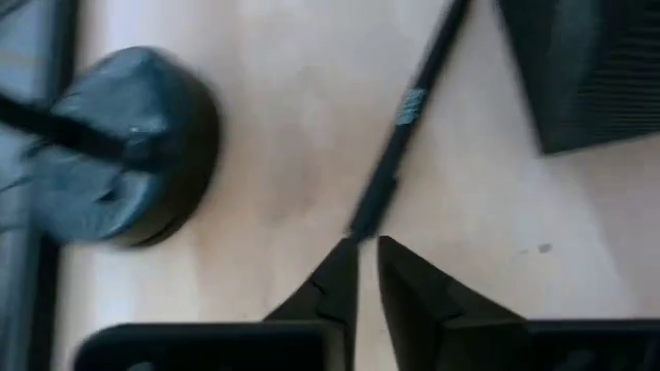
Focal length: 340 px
[INFO] the black pen at (397, 139) depth from viewpoint: 16.2 cm.
[INFO] pixel (96, 94) range from camera: 21.4 cm.
